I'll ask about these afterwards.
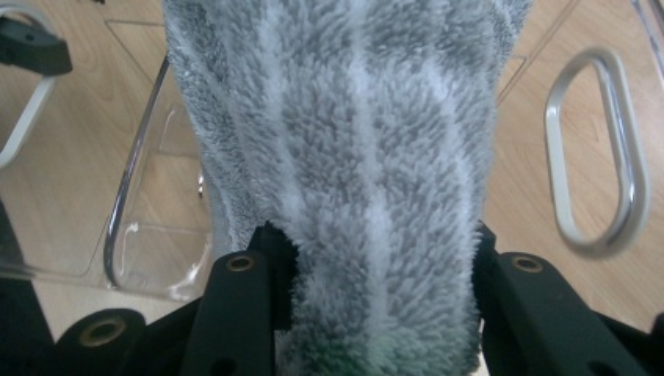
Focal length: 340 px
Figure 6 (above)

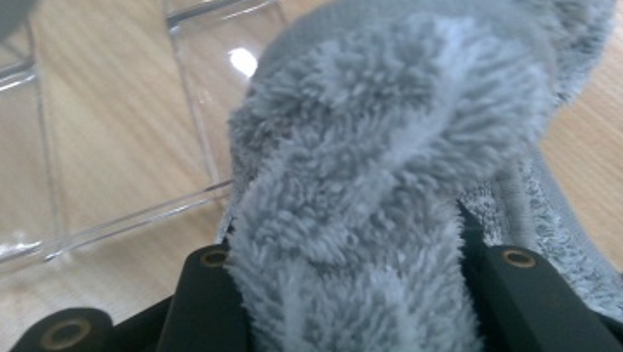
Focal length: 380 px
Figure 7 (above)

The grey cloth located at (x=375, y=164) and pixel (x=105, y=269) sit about 10.6 cm from each other.
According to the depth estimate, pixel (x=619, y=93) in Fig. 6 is 27.0 cm from the camera.
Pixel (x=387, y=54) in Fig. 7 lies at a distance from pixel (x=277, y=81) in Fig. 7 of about 1.9 cm.
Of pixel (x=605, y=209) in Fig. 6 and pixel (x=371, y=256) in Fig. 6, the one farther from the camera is pixel (x=605, y=209) in Fig. 6.
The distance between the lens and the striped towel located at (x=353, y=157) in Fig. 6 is 7.0 cm.
